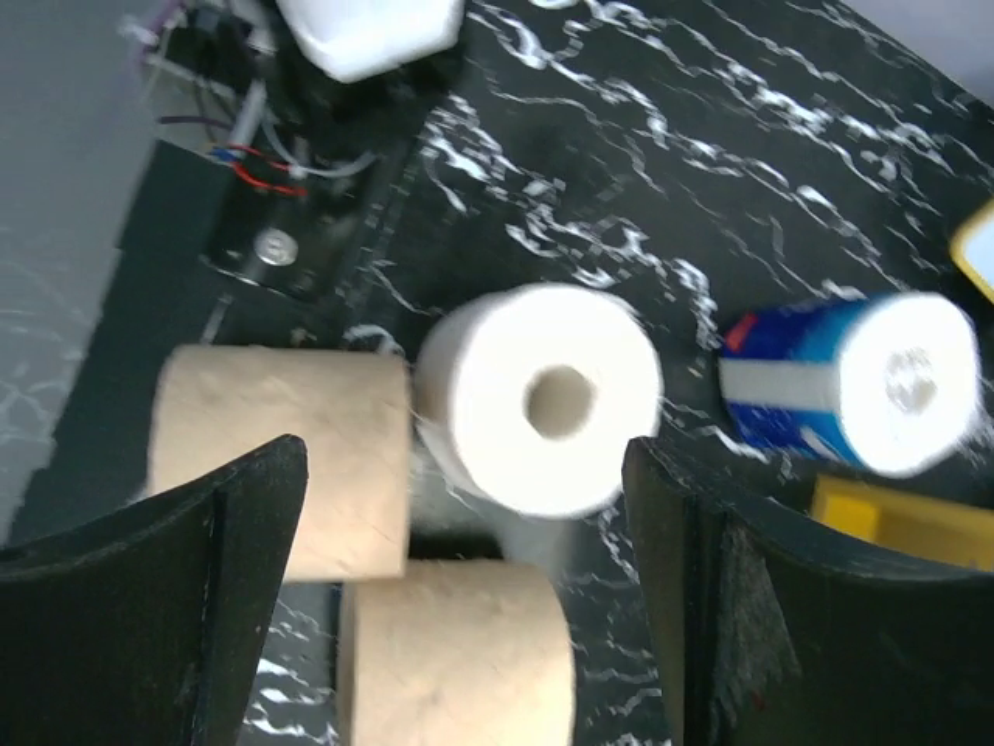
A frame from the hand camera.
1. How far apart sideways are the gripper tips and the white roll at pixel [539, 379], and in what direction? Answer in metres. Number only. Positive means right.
0.031
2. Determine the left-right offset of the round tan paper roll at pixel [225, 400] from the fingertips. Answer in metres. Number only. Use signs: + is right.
-0.108
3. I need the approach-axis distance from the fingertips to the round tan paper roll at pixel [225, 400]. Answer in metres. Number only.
0.080
